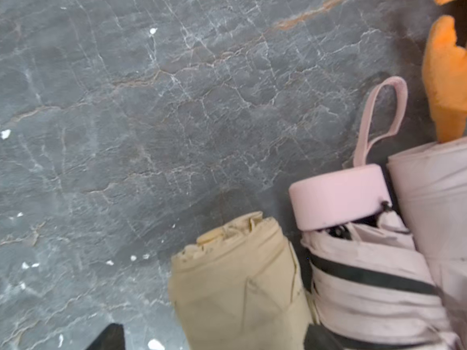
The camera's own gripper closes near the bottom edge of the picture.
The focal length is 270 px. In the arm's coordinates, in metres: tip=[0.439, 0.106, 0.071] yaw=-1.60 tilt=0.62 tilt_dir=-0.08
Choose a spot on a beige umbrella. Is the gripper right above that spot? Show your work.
Beige umbrella: pixel (243, 316)
Spot straight below the gripper: (230, 327)
Offset right in the image ≈ 0.005 m
Offset up in the image ≈ 0.003 m
Image right, in the arm's axes = (cos(yaw), sin(yaw)) = (cos(-1.60), sin(-1.60)) = (-0.029, -1.000)
Image up, in the arm's axes = (-sin(yaw), cos(yaw)) = (1.000, -0.029)
Move = offset right × image right + offset up × image up = 0.005 × (-0.029, -1.000) + 0.003 × (1.000, -0.029) = (0.003, -0.005) m
Goal = tip + move = (0.439, 0.106) + (0.003, -0.005) = (0.442, 0.101) m
Distance to move = √(0.003² + (-0.005)²) = 0.006 m
Lined up (within 0.02 m)? 0.006 < 0.02, so yes
